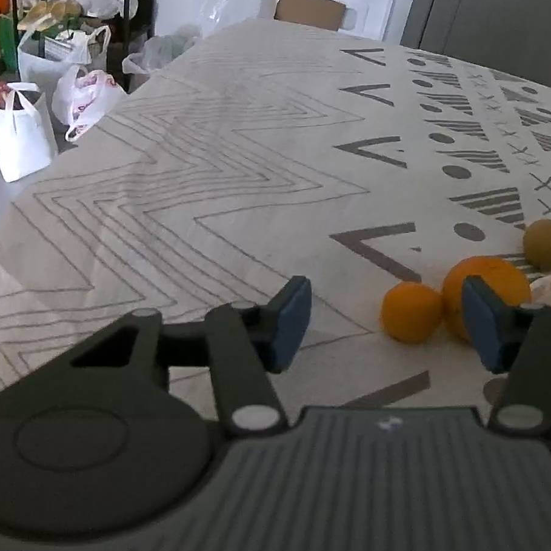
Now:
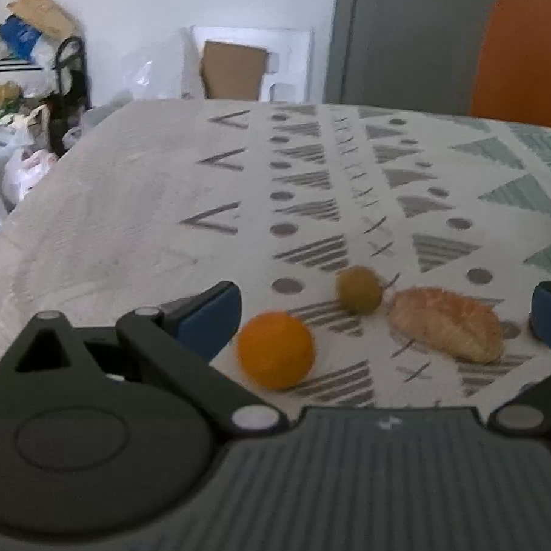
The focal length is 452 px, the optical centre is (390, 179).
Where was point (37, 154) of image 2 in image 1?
[93, 73]
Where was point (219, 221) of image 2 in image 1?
[382, 152]
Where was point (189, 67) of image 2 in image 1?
[265, 9]
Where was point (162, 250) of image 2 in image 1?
[323, 173]
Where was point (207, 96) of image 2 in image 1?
hidden
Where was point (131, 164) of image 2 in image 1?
[265, 78]
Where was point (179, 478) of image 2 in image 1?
on the gripper
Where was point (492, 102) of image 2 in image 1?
out of view
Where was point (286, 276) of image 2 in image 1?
[465, 221]
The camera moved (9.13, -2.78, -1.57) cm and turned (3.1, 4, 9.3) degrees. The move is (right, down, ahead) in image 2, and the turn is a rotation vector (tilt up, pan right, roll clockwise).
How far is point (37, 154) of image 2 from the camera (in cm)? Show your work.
Match in image 1: (93, 73)
Lens distortion: too large to triangulate
Depth: about 111.8 cm
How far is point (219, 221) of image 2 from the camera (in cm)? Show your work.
Match in image 1: (382, 152)
Lens distortion: too large to triangulate
Depth: about 29.3 cm
